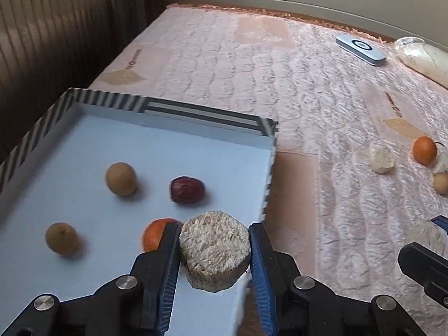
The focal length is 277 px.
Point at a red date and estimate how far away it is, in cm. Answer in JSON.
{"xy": [186, 190], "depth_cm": 20.9}
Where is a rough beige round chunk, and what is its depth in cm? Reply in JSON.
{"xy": [215, 264], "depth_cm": 10.1}
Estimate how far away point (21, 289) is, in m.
0.160
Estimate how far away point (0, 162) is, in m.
0.310
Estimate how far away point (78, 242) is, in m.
0.185
